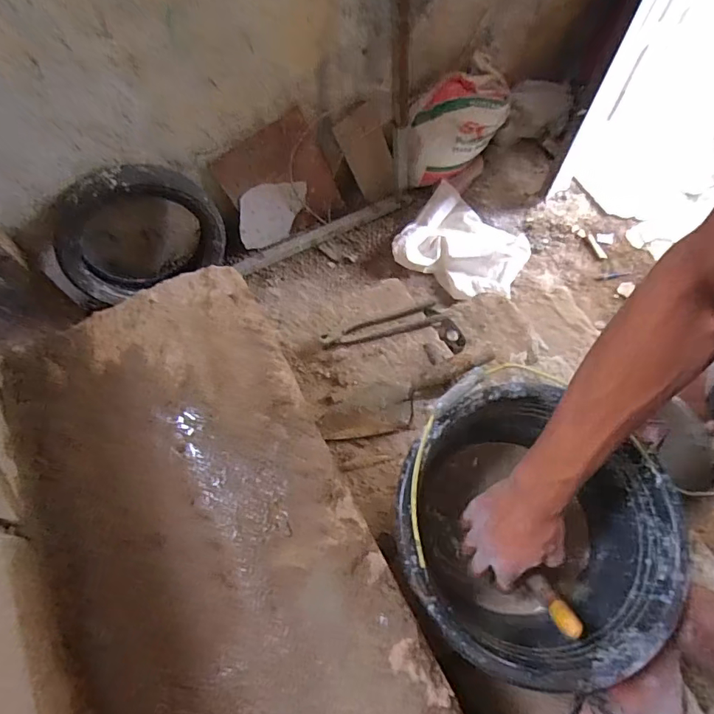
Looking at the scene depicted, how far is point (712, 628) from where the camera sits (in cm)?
46.9

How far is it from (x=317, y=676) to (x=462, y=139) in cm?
162.0

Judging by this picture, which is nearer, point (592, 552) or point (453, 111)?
point (592, 552)

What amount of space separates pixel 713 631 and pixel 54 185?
63.64 inches

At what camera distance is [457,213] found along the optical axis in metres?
1.75

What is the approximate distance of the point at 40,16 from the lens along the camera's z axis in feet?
3.34

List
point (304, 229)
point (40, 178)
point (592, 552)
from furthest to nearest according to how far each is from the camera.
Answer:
point (304, 229), point (40, 178), point (592, 552)

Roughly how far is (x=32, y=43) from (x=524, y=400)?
1.27m

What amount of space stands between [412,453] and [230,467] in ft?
0.64

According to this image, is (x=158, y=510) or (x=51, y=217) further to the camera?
(x=51, y=217)

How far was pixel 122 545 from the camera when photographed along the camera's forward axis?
44.4 cm

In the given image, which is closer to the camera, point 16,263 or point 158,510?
point 158,510

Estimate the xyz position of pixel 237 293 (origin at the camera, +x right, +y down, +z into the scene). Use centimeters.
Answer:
(-13.9, -7.5, 56.1)

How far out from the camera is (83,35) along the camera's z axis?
1.08m

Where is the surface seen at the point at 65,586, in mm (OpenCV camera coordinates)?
(-261, 206, 429)

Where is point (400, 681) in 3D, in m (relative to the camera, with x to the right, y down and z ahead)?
(0.037, 0.276, 0.407)

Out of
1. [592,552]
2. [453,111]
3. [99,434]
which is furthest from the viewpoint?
[453,111]

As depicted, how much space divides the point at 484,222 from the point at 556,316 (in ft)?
1.98

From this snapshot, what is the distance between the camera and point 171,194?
1460mm

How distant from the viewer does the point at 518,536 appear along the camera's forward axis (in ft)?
1.65

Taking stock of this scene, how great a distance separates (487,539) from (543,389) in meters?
0.18

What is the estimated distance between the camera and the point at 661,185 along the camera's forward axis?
1822 mm

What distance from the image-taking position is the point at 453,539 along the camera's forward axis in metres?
0.64
